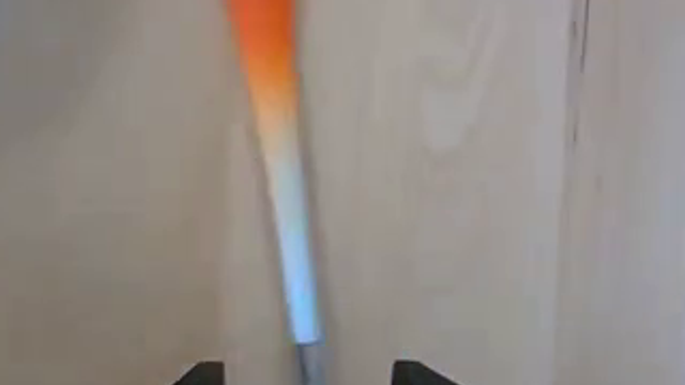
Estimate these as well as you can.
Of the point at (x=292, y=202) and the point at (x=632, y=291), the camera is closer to the point at (x=292, y=202).
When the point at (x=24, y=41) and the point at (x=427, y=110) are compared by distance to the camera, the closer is the point at (x=24, y=41).
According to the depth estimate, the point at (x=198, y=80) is 13.2 cm from the camera.
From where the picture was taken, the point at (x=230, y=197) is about 13.3 cm away.
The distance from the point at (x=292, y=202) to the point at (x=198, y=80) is 3.0 cm.
